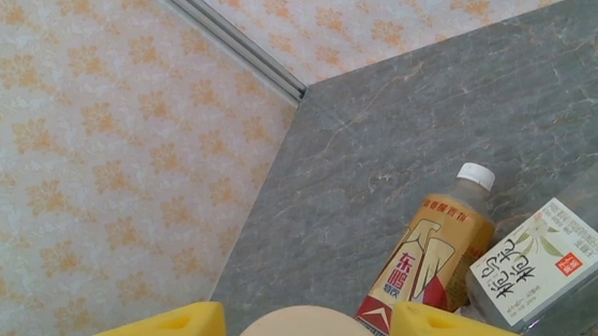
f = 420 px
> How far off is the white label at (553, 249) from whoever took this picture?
Its depth is about 276 millimeters.
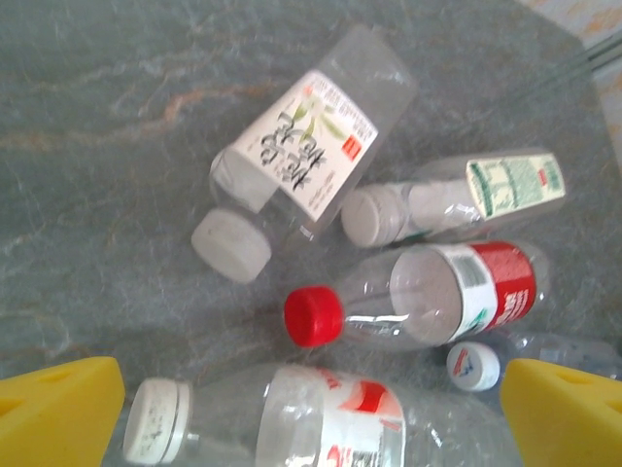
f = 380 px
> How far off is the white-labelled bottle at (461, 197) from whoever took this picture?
Its depth is about 262 millimeters.
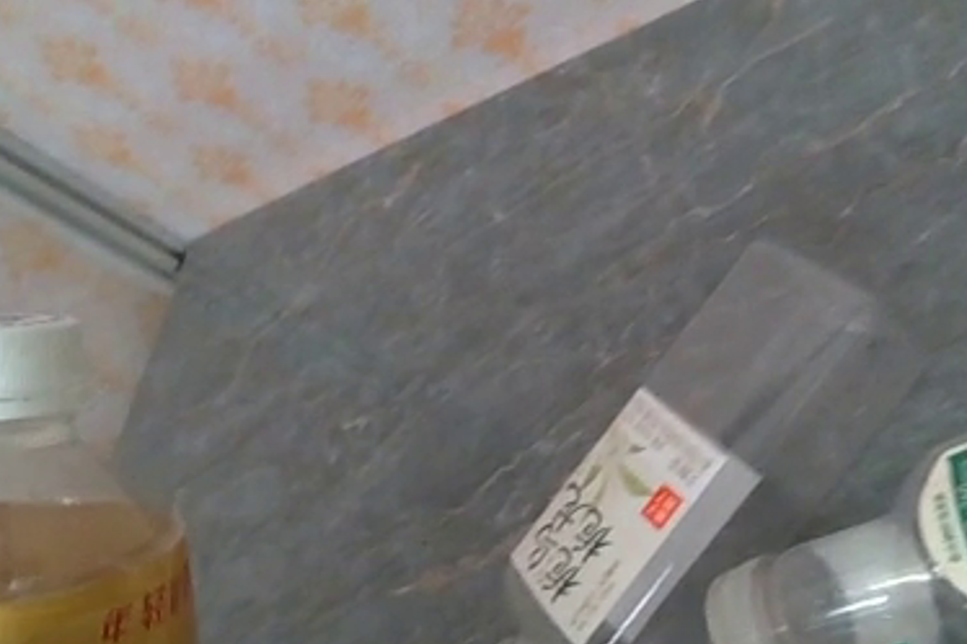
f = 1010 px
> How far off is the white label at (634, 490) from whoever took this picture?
Its depth is about 344 millimeters.
